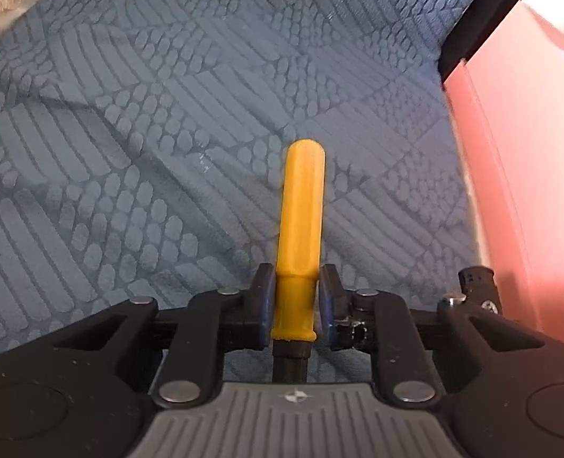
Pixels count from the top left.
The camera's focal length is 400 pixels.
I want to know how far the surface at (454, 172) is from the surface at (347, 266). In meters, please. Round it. 0.14 m.
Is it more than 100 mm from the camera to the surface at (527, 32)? Yes.
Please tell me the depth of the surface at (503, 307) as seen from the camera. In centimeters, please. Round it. 25 cm.
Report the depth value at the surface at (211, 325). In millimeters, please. 86 mm.
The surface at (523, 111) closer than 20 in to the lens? Yes.
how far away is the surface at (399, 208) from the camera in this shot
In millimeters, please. 262 mm.
